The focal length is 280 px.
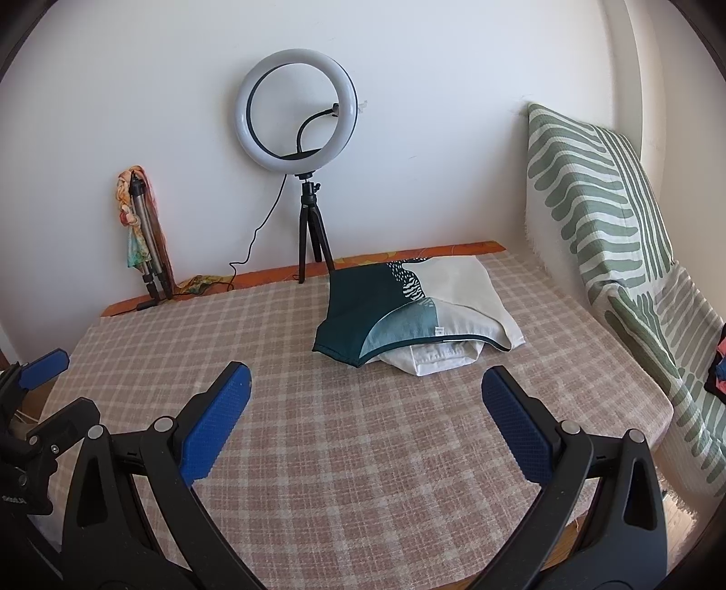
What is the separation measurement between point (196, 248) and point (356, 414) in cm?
51.8

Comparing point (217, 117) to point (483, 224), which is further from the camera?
point (483, 224)

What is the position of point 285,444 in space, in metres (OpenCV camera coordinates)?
(-0.088, 0.173, 0.264)

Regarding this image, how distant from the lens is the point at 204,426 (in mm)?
63

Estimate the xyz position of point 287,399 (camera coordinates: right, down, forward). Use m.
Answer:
(-0.096, 0.139, 0.316)

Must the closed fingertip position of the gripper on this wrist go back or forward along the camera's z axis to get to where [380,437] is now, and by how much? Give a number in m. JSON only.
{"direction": "forward", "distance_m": 0.140}

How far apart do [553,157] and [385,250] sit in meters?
0.48

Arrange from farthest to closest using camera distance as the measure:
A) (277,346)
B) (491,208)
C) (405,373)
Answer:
1. (491,208)
2. (277,346)
3. (405,373)

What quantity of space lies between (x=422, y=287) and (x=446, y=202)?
1.037ft

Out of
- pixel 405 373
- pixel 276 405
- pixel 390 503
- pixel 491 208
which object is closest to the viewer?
pixel 390 503

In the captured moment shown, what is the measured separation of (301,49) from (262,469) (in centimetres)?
59.4

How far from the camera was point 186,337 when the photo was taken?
42.1 cm

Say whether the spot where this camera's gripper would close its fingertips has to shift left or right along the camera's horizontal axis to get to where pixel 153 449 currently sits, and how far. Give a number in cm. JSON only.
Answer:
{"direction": "left", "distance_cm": 5.6}

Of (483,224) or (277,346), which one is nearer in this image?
(277,346)

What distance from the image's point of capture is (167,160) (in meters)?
0.44

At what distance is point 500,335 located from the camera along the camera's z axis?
0.36 meters

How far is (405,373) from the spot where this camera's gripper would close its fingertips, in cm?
23.4

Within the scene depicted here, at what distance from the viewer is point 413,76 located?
0.46 m

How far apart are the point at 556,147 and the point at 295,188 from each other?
60.4 cm

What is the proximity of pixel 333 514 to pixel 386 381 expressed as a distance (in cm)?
17.7

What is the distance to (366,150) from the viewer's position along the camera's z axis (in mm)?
533

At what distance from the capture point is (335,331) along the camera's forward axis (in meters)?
0.34

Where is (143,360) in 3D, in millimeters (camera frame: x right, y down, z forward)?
(-395, 132, 369)

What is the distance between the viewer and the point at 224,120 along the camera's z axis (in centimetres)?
43.3

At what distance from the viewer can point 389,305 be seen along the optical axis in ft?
1.26

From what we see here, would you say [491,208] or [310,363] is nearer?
[310,363]

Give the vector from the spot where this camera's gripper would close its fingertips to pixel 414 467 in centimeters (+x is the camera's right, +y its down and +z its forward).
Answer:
(4.7, 14.3, 10.5)
